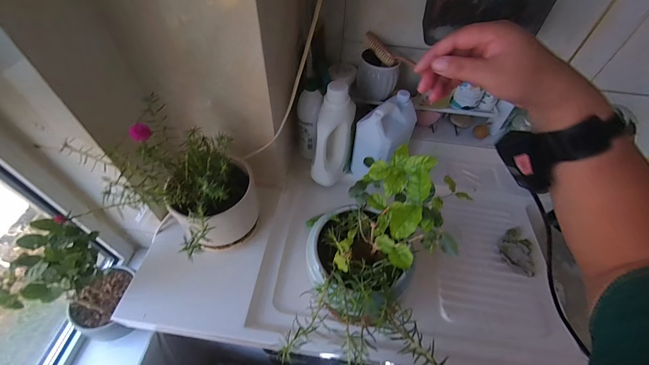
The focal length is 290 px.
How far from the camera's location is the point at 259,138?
0.613 metres

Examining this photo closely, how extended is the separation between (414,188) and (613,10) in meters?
0.748

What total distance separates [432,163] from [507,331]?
0.443m

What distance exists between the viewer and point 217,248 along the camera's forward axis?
0.623 m

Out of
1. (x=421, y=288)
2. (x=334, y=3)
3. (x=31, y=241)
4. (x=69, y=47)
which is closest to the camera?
(x=69, y=47)

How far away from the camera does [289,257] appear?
65.8 cm

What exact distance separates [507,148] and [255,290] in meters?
0.512

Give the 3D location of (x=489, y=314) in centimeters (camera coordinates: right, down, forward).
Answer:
(33.2, 26.6, 58.4)

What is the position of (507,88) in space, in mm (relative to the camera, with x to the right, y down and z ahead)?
(184, -95, 292)

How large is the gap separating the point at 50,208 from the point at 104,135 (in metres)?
0.234

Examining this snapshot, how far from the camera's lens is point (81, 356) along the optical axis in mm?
649

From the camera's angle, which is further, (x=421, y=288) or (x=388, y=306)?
(x=421, y=288)

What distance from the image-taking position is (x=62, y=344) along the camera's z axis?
2.113 ft

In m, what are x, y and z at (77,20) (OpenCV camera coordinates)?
(-0.351, -0.230, 0.412)

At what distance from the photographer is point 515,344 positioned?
1.770ft

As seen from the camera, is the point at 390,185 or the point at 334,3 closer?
the point at 390,185

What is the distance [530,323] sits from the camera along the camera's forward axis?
1.849 ft

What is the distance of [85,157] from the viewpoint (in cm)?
44.4

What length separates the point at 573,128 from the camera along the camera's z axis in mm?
289

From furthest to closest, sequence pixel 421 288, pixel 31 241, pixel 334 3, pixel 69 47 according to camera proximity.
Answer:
pixel 334 3, pixel 421 288, pixel 31 241, pixel 69 47

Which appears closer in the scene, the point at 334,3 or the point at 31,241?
the point at 31,241

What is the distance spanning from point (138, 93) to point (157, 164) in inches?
5.71

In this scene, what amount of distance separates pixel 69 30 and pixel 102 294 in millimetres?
522
